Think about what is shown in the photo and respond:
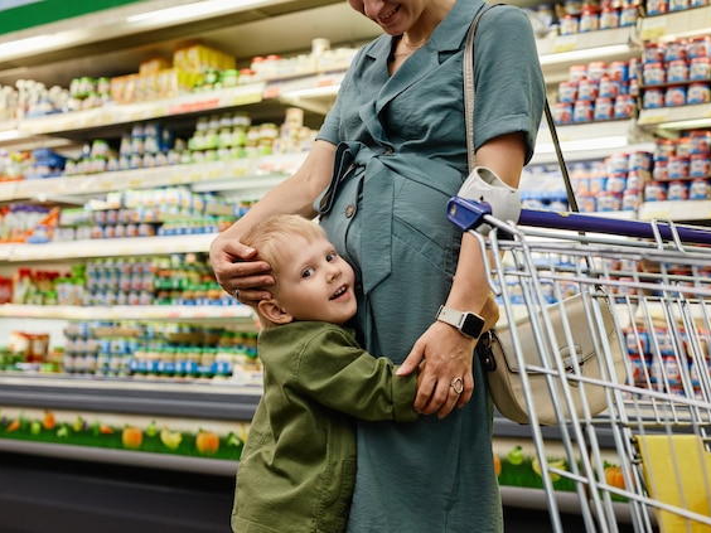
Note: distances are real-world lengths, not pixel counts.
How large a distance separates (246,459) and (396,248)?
41 cm

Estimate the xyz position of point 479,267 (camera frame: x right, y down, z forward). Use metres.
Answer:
(0.17, 0.00, 1.18)

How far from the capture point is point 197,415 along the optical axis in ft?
8.96

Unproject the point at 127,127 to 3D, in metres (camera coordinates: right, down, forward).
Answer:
(-1.23, -0.75, 4.54)

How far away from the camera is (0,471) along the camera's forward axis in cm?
324

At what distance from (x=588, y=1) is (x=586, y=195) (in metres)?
0.72

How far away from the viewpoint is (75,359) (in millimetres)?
4392

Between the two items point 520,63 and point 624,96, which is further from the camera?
point 624,96

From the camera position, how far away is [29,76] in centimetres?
503

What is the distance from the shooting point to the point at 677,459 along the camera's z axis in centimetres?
104

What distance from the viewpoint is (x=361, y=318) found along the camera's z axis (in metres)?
1.32

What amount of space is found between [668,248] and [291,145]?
268 centimetres

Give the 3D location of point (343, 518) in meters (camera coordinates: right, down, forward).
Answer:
(-0.02, 0.37, 1.24)

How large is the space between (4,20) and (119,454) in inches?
95.0

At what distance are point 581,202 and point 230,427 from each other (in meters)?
1.56

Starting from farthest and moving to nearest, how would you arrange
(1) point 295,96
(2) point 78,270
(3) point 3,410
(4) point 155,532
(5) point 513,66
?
(2) point 78,270 > (1) point 295,96 > (3) point 3,410 > (4) point 155,532 > (5) point 513,66

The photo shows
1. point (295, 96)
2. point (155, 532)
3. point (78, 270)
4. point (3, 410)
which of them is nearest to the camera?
point (155, 532)

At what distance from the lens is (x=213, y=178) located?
3.85 m

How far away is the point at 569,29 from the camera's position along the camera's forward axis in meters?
3.11

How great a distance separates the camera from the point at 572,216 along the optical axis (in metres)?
1.18

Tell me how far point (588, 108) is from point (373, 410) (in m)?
2.24

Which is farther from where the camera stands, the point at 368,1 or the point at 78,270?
the point at 78,270

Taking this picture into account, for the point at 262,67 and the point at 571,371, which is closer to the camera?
the point at 571,371
